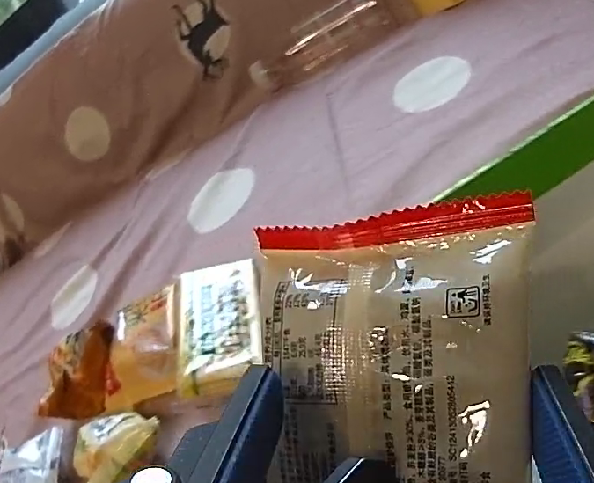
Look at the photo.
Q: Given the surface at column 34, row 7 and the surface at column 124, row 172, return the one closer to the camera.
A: The surface at column 124, row 172.
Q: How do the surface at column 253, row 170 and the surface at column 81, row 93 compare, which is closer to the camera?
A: The surface at column 253, row 170.
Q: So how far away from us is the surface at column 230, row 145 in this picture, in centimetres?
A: Approx. 51 centimetres.
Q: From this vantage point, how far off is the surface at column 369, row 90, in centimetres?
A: Approx. 45 centimetres.
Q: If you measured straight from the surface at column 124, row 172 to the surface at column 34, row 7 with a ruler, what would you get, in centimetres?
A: Approx. 81 centimetres.
